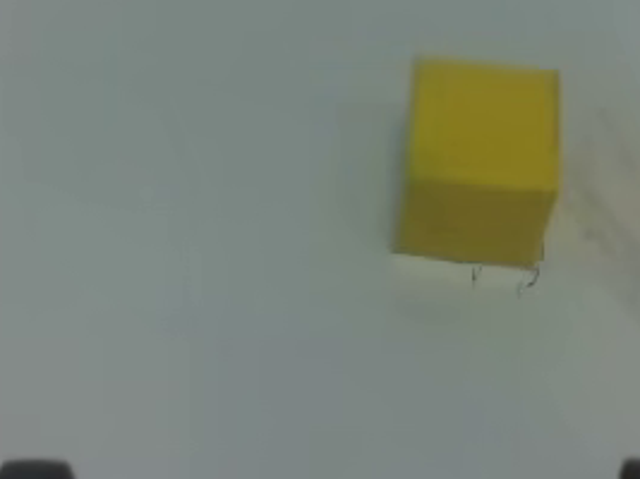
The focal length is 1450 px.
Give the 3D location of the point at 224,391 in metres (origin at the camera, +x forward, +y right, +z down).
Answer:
(0.391, -0.025, 0.040)

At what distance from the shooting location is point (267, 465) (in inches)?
14.98

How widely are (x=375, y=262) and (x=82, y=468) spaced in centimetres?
9.8

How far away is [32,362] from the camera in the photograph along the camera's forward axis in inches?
15.51

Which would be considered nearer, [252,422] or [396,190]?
[252,422]

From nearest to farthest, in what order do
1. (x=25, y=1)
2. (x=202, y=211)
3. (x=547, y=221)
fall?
(x=547, y=221)
(x=202, y=211)
(x=25, y=1)

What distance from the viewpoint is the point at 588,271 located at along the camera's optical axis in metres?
0.41

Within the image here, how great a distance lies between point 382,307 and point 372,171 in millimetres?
45

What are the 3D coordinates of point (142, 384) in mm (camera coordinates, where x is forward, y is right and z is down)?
(391, -47, 38)

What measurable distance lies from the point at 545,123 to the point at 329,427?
9.8 centimetres

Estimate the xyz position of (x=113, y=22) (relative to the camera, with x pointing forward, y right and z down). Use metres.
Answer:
(0.453, -0.065, -0.068)

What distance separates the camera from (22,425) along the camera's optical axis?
385mm

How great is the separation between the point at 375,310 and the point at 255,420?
1.81 inches

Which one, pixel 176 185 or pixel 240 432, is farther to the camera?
pixel 176 185

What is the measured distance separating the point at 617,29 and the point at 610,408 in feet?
0.42

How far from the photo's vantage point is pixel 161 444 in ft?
1.26

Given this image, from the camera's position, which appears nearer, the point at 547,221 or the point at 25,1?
the point at 547,221

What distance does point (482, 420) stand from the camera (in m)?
0.39

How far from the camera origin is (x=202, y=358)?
39.5 cm

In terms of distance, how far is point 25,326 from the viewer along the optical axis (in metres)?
0.40

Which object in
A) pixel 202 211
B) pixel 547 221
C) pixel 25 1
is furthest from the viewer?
pixel 25 1

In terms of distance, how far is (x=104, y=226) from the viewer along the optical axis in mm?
415
